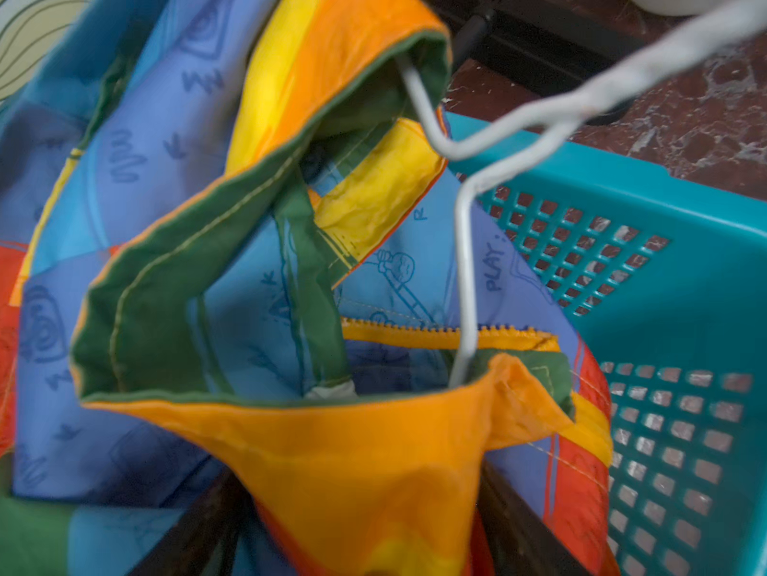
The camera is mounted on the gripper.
* **the rainbow-striped jacket at [135, 199] approach depth from fingertips:** 20 mm.
* **left or right from the jaws to the rainbow-striped jacket at [135, 199]:** Left.
* **finger-to-teal plastic basket at [718, 279] gap:** 154 mm.
